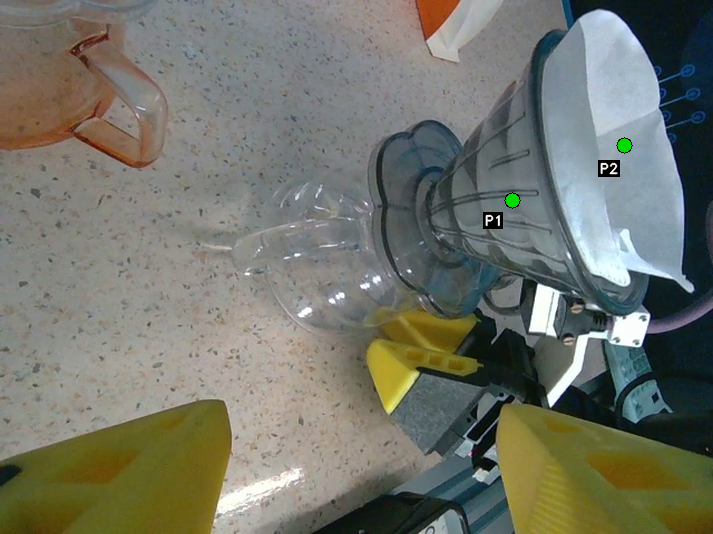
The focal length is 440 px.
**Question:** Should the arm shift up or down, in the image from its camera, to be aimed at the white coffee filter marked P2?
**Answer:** up

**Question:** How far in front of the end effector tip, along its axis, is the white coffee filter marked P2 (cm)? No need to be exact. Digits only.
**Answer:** 10

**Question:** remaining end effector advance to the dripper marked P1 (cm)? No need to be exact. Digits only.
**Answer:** 7

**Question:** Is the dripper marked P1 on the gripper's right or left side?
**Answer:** right

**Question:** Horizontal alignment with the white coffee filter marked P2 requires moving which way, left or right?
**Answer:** right

